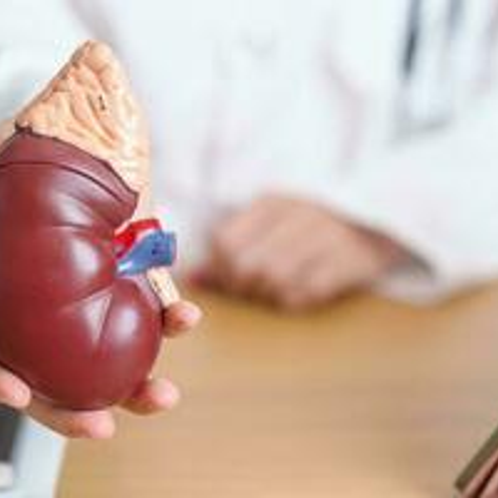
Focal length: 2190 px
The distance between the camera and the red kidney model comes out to 94 centimetres.
